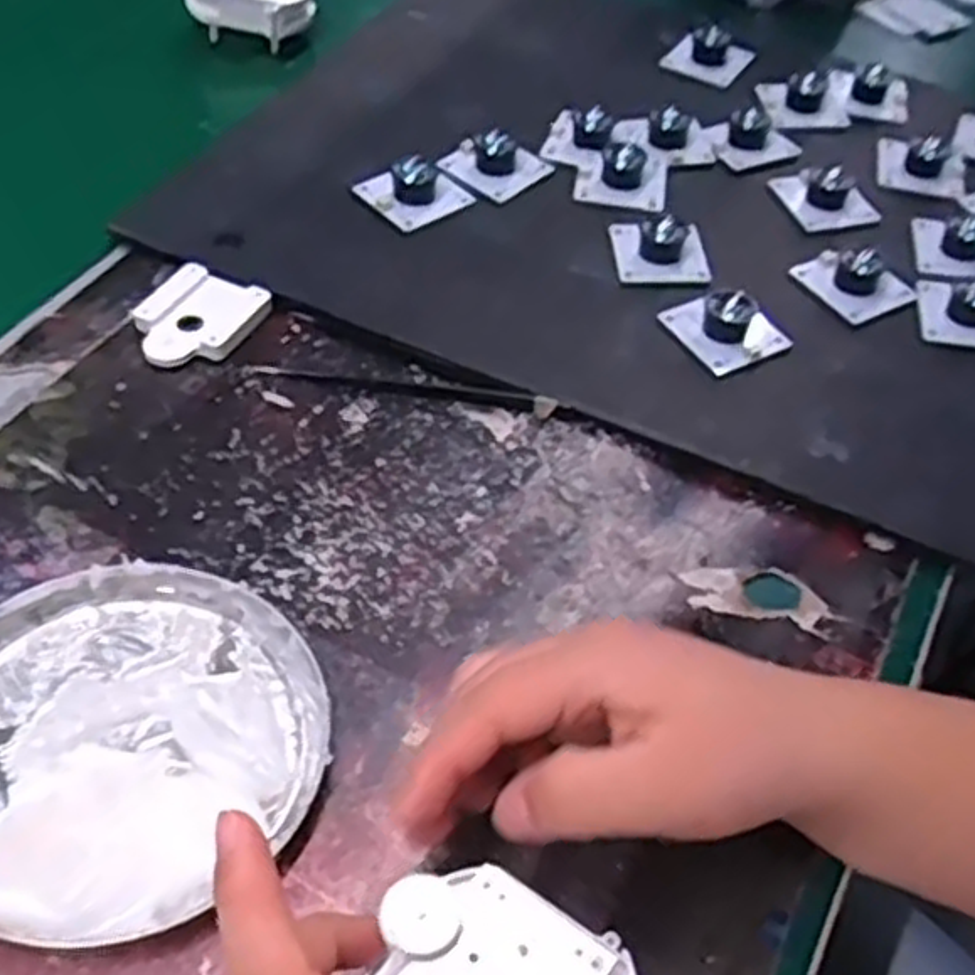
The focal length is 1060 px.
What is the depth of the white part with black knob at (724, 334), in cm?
46.4
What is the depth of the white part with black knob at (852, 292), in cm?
49.2
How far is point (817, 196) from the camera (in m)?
0.521
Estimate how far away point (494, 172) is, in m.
0.521
